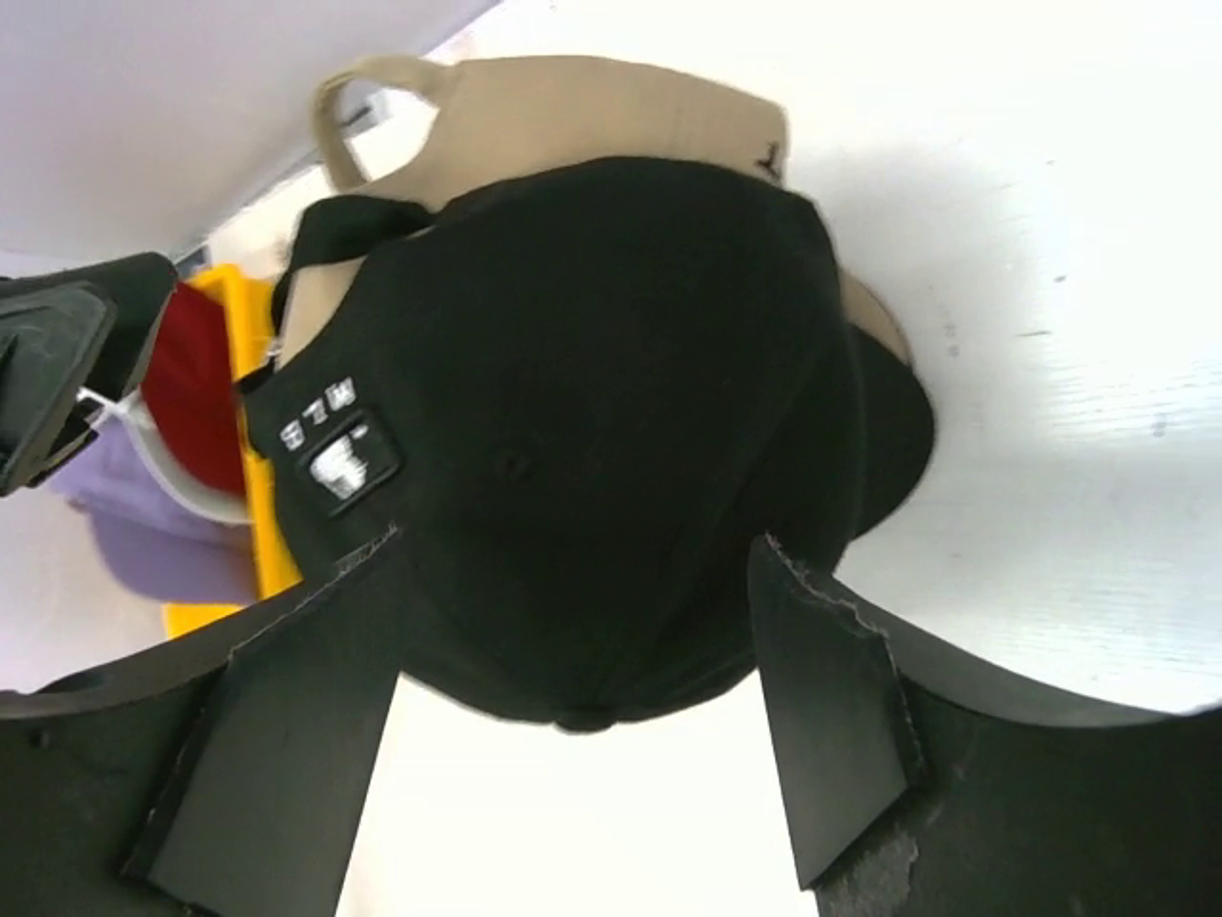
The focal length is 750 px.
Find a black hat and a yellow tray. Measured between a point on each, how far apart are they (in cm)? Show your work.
Black hat: pixel (600, 381), depth ≈ 17.7 cm
Yellow tray: pixel (243, 297), depth ≈ 61.5 cm
Offset across the image ≈ 32.6 cm
Depth offset = 61.5 - 17.7 = 43.8 cm
Distance = √(offset across the image² + depth offset²) = √(32.6² + 43.8²) = 54.6 cm
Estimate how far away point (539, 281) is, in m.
0.177
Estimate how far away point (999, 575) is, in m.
0.318
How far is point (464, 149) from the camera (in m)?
0.205
